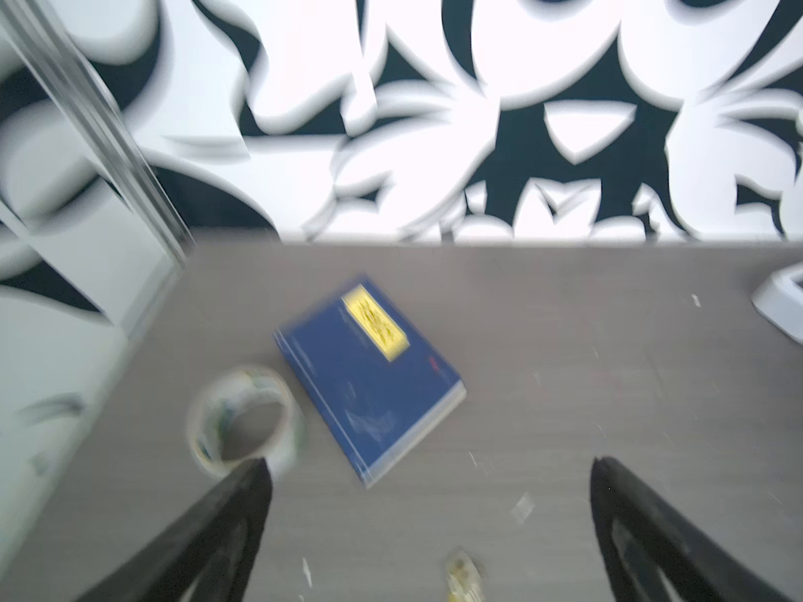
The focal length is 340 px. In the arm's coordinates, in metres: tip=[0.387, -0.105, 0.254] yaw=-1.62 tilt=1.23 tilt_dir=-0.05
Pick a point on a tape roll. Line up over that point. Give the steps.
Tape roll: at (251, 385)
Spot straight below the gripper: (418, 579)
Gap right in the picture ≈ -0.165 m
Gap up in the picture ≈ 0.136 m
Picture right, in the arm's axes = (cos(yaw), sin(yaw)) = (cos(-1.62), sin(-1.62)) = (-0.049, -0.999)
Picture up, in the arm's axes = (-sin(yaw), cos(yaw)) = (0.999, -0.049)
Move = gap right × picture right + gap up × picture up = -0.165 × (-0.049, -0.999) + 0.136 × (0.999, -0.049) = (0.144, 0.158) m
Goal = tip + move = (0.387, -0.105) + (0.144, 0.158) = (0.531, 0.053) m
Distance to move = √(0.144² + 0.158²) = 0.214 m
Lined up before the move (within 0.02 m)? 0.214 ≥ 0.02, so no
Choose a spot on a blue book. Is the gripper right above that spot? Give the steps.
Blue book: at (382, 385)
Spot straight below the gripper: (418, 579)
Gap right in the picture ≈ -0.039 m
Gap up in the picture ≈ 0.149 m
Picture right, in the arm's axes = (cos(yaw), sin(yaw)) = (cos(-1.62), sin(-1.62)) = (-0.049, -0.999)
Picture up, in the arm's axes = (-sin(yaw), cos(yaw)) = (0.999, -0.049)
Move = gap right × picture right + gap up × picture up = -0.039 × (-0.049, -0.999) + 0.149 × (0.999, -0.049) = (0.151, 0.032) m
Goal = tip + move = (0.387, -0.105) + (0.151, 0.032) = (0.538, -0.073) m
Distance to move = √(0.151² + 0.032²) = 0.154 m
Lined up (within 0.02 m)? 0.154 ≥ 0.02, so no
